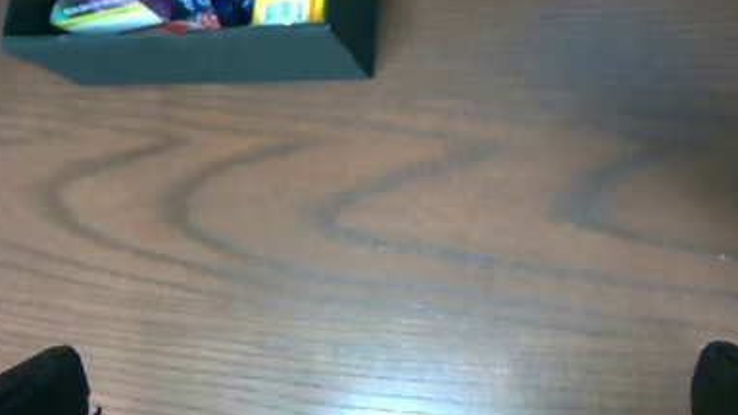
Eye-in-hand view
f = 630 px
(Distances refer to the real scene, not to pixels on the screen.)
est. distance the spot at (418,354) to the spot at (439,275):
4.3 centimetres
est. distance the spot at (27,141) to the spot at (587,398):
38.6 centimetres
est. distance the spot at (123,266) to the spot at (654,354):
30.7 centimetres
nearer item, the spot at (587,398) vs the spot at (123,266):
the spot at (587,398)
